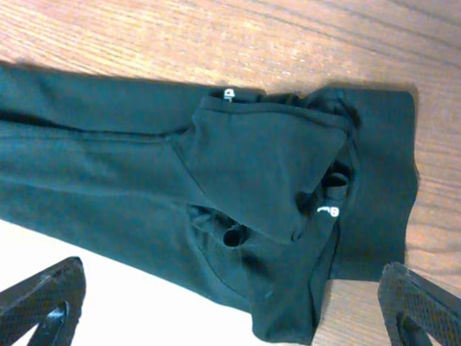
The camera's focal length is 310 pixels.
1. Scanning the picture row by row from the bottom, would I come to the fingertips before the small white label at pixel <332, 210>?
Yes.
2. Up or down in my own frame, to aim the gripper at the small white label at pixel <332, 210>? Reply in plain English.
The gripper should go down.
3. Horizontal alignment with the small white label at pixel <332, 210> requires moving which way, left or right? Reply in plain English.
Hmm, right.
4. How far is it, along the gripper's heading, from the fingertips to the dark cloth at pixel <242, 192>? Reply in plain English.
About 7.2 in.
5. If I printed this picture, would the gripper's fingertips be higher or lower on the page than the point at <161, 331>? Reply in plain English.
The gripper's fingertips are higher in the picture.
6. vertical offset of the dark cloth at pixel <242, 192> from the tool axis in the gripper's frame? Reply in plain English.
The gripper should go 2.6 in down.
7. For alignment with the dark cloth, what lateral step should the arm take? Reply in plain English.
It comes to 0.3 in to the right.
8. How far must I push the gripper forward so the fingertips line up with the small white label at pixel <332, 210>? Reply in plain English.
6.9 in.
